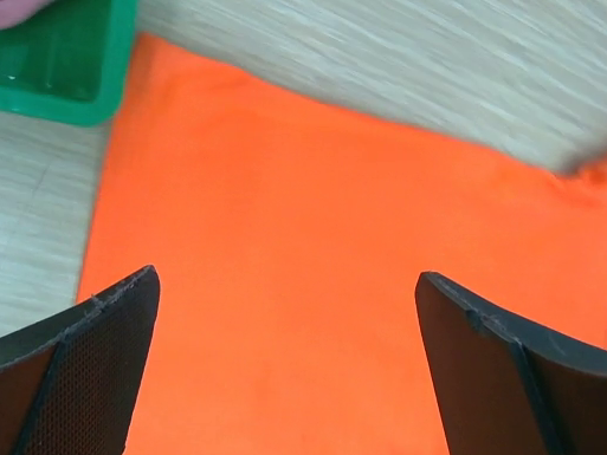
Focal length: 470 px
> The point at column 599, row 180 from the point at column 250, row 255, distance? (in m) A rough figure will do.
roughly 0.33 meters
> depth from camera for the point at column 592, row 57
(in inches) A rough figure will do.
About 16 inches.
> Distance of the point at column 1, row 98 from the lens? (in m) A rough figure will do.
0.22 meters from the camera.
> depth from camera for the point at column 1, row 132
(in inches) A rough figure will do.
Close to 11 inches.
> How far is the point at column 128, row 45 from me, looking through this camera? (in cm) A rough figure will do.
Roughly 23 centimeters.
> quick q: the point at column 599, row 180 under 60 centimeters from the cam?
Yes.
